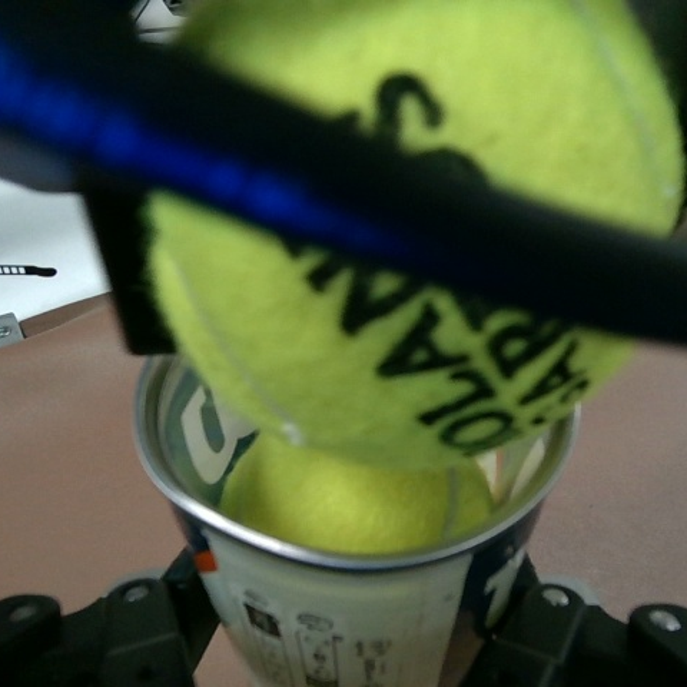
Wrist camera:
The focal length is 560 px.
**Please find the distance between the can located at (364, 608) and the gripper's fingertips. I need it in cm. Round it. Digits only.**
8

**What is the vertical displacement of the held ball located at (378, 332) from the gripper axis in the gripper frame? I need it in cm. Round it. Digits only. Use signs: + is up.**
7

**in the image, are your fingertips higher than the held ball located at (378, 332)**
no

